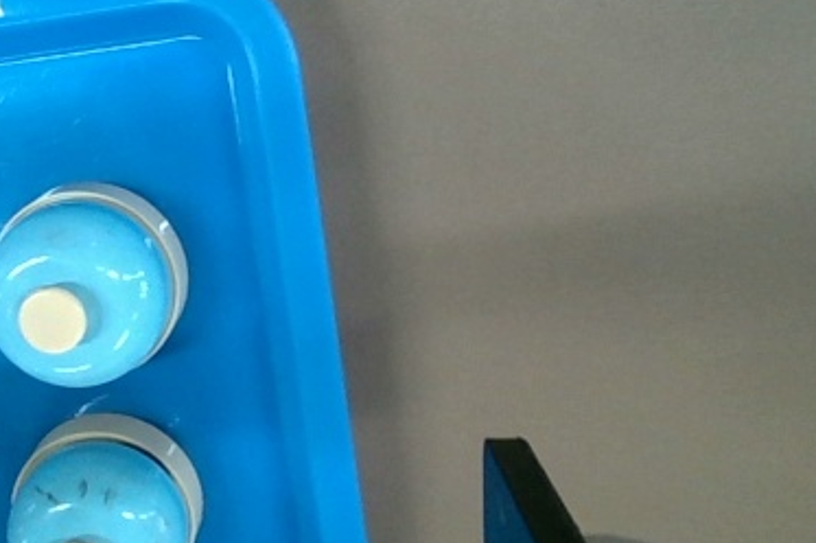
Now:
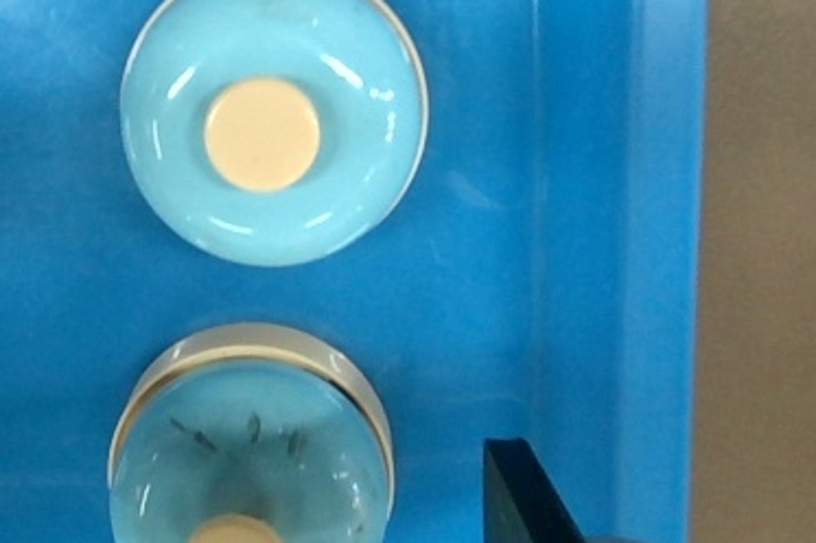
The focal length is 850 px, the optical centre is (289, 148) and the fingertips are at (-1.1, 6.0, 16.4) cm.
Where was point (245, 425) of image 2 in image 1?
[77, 487]
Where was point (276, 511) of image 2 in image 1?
[97, 539]
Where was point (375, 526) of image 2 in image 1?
out of view
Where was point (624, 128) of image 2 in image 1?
[282, 293]
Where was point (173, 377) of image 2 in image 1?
[42, 456]
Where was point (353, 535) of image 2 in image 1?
out of view
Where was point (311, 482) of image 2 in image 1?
[120, 519]
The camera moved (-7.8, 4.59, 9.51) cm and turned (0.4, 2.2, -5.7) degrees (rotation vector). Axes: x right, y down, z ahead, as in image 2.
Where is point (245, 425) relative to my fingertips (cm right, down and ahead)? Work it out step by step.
Match in image 1: (77, 487)
Lens distortion: small
With the camera's turn undone = (77, 487) rotated by (-0.4, -2.2, 5.7) degrees = (8, 473)
Disparity in x = 8 - 245 = -237 px
Pixels from centre = 8 - 289 = -281 px
Depth = (focal length * move right - pixels from centre * move ahead) / disparity = (850 * (-7.8) - (-281) * 9.51) / (-237) = (-6630 - (-2672.31)) / (-237) = -3957.69 / (-237) = 16.7 cm
Right of the camera = (x - centre x) * depth / focal length = (245 - 289) * 16.7 / 850 = -0.9 cm
Down from the camera = (y - centre y) * depth / focal length = (425 - 148) * 16.7 / 850 = 5.4 cm
From the fingertips = (right, down, depth) - fingertips = (-0.9, 5.4, 16.7) - (-1.1, 6.0, 16.4) = (0.2, -0.6, 0.3) cm
Would the fingertips close on that exact spot? yes
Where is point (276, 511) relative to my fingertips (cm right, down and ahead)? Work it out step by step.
Match in image 1: (97, 539)
Lens distortion: small
With the camera's turn undone = (97, 539) rotated by (-0.4, -2.2, 5.7) degrees = (23, 527)
Disparity in x = 23 - 276 = -253 px
Pixels from centre = 23 - 289 = -266 px
Depth = (focal length * move right - pixels from centre * move ahead) / disparity = (850 * (-7.8) - (-266) * 9.51) / (-253) = (-6630 - (-2529.66)) / (-253) = -4100.34 / (-253) = 16.2 cm
Right of the camera = (x - centre x) * depth / focal length = (276 - 289) * 16.2 / 850 = -0.2 cm
Down from the camera = (y - centre y) * depth / focal length = (511 - 148) * 16.2 / 850 = 6.9 cm
From the fingertips = (right, down, depth) - fingertips = (-0.2, 6.9, 16.2) - (-1.1, 6.0, 16.4) = (0.9, 0.9, -0.2) cm
Would the fingertips close on that exact spot? yes
